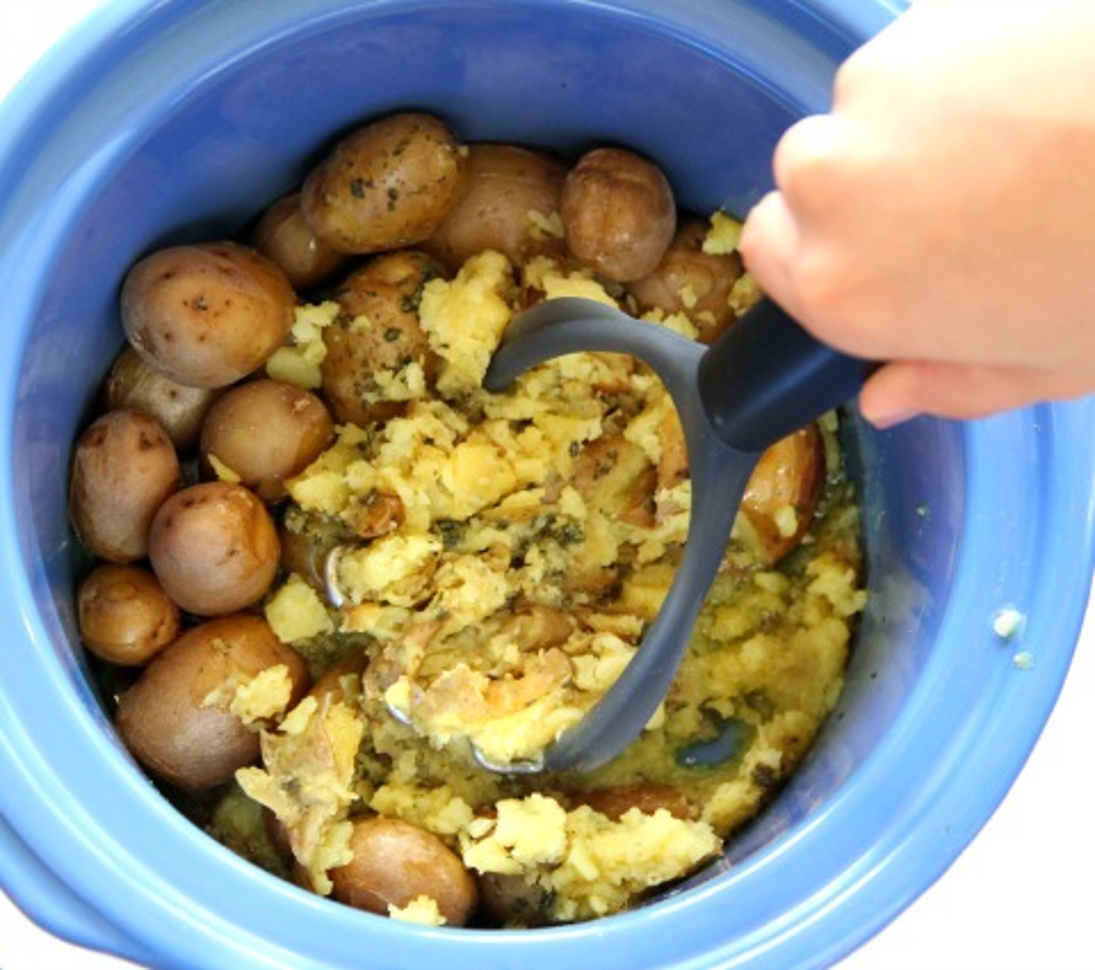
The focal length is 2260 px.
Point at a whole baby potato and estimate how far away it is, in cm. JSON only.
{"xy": [201, 701], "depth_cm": 56.9}
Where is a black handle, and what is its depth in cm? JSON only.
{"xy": [772, 380], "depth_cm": 45.5}
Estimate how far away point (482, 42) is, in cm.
56.8
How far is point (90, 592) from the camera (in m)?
0.575
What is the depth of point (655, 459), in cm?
59.7
